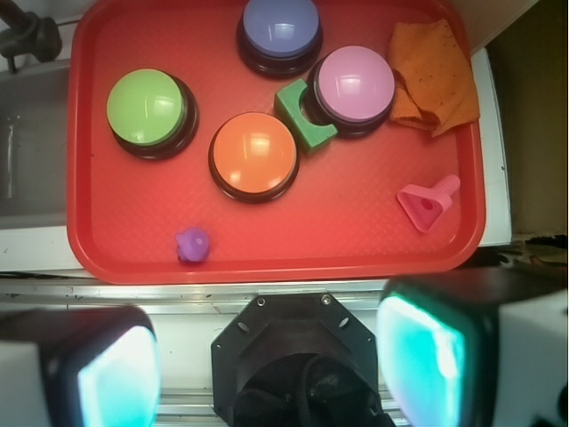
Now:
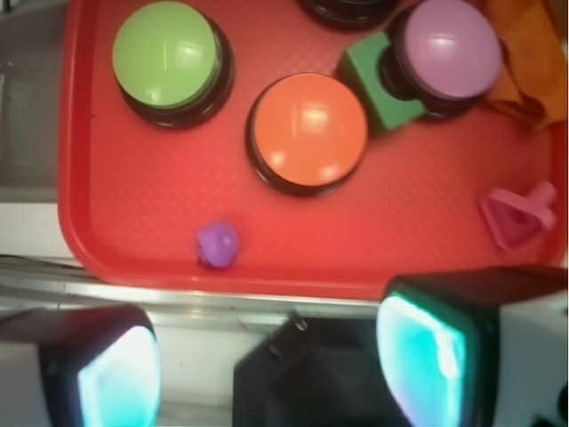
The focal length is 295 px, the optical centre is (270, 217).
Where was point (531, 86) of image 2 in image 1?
[426, 103]
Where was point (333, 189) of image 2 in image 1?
[280, 197]
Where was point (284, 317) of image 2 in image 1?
[249, 299]
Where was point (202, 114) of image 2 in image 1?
[175, 147]
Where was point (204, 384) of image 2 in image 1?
[190, 366]
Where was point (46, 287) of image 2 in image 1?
[57, 292]
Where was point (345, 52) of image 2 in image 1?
[276, 95]
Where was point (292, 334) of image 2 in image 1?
[254, 311]
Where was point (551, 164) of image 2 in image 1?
[456, 161]
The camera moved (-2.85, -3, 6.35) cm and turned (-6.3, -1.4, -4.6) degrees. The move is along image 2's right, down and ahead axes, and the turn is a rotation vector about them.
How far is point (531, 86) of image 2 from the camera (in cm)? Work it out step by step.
Same point in image 1: (426, 103)
Lens distortion: too large to triangulate
Depth ≈ 20.2 cm
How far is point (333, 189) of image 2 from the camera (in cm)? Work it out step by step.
Same point in image 1: (280, 197)
Lens distortion: small
Without the rotation = (280, 197) rotated by (6.3, 1.4, 4.6) degrees = (290, 165)
Parallax in x = 290 - 333 = -43 px
Pixels from centre = 290 - 270 = 20 px
Depth = (focal length × move right - pixels from centre × move ahead) / parallax = (295 × (-2.85) - 20 × 6.35) / (-43) = (-840.75 - 127) / (-43) = -967.75 / (-43) = 22.5 cm
